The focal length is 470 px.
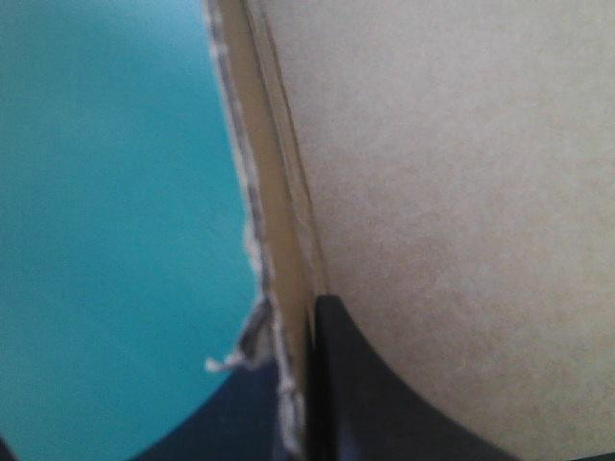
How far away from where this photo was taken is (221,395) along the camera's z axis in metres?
0.076

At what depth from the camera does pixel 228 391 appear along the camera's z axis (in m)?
0.077

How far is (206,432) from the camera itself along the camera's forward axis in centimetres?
6.5

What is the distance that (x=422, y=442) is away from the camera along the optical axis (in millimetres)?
61

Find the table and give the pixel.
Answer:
(97, 192)

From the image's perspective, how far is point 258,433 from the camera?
0.210 ft

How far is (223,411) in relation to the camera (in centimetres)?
7.0

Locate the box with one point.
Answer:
[461, 192]

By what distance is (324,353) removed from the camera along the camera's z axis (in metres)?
0.092

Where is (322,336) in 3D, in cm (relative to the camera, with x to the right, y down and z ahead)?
(0.4, 2.6, 9.6)

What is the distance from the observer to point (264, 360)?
86 mm
